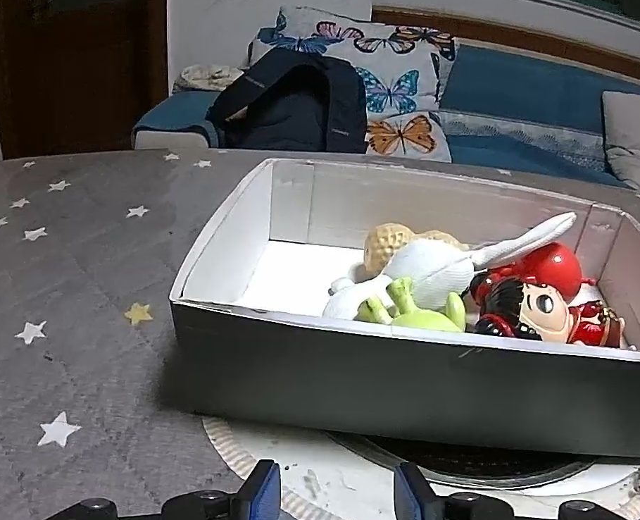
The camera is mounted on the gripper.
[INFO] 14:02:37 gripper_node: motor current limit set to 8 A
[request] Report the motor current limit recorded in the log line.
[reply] The motor current limit is 8 A.
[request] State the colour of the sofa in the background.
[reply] The sofa is blue.
[request] I need to know: is the point at (15,56) nearer the camera than the tan lumpy toy at pixel (385,246) is? Reply YES or NO.
[reply] NO.
[request] How far apart are the red ball-shaped toy at pixel (550,264) and the grey box at pixel (448,387) in real space, point to point, in cm? No need to be exact.
[reply] 14 cm.
[request] Relative to the camera, is the red ball-shaped toy at pixel (550,264) farther off than the point at (618,326)? Reply YES or NO.
[reply] YES.
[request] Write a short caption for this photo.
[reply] Open box of toys on a table
[request] How far into the scene is the grey box at pixel (448,387), counting from the camera, in cm? No need to be exact.
[reply] 22 cm.
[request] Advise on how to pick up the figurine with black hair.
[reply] Grip it gently around the body
